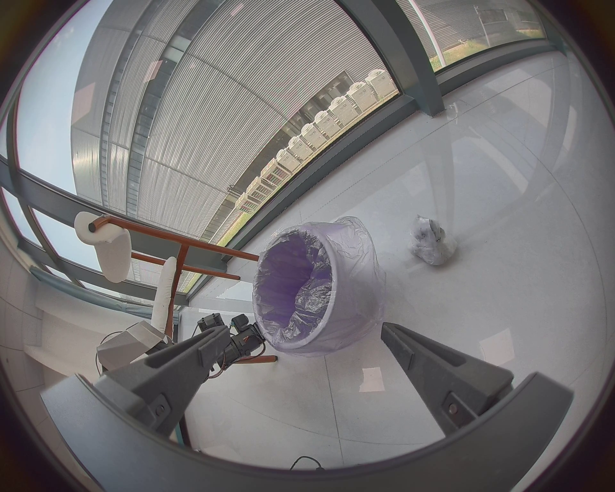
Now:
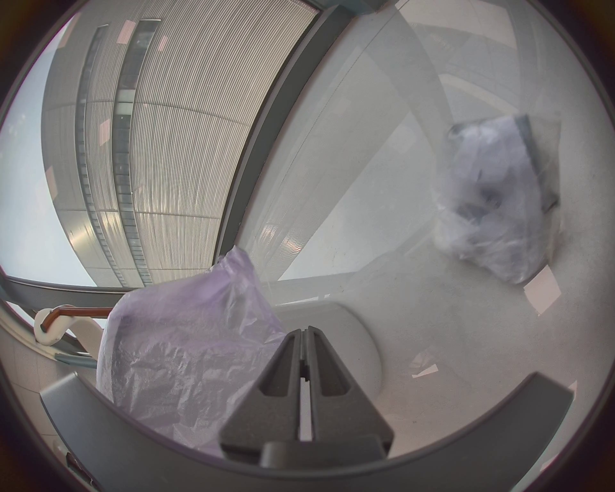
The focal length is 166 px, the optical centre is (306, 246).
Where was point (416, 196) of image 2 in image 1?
[403, 226]
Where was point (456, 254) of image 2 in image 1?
[412, 250]
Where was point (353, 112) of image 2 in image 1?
[391, 182]
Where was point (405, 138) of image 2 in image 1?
[407, 204]
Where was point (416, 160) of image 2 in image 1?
[407, 214]
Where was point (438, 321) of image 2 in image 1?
[400, 272]
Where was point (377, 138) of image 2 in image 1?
[397, 199]
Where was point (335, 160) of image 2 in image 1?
[375, 200]
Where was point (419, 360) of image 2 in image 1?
[390, 289]
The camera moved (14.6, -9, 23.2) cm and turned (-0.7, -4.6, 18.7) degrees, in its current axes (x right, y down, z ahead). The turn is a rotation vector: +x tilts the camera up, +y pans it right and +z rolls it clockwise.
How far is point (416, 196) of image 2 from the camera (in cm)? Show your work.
Same point in image 1: (403, 226)
Lens distortion: too large to triangulate
Estimated depth ~ 13.2 cm
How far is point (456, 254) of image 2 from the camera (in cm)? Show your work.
Same point in image 1: (412, 250)
Lens distortion: too large to triangulate
Estimated depth ~ 10.6 cm
